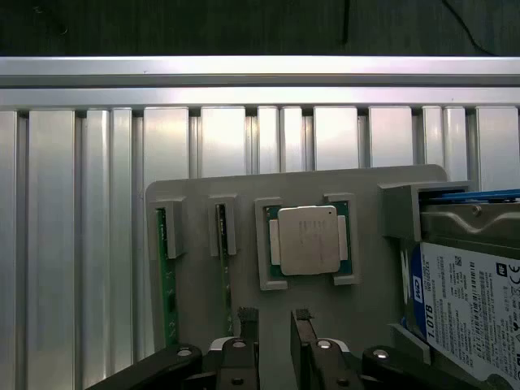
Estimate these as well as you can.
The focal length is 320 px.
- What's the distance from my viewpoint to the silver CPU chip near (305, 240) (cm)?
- Somewhere near 20.1 cm.
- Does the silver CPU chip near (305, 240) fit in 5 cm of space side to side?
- Yes.
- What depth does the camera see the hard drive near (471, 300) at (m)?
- Close to 0.144 m.
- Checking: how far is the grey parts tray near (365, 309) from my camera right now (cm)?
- Maybe 21.5 cm.
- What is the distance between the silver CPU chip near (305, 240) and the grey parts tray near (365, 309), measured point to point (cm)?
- Approximately 6.6 cm.
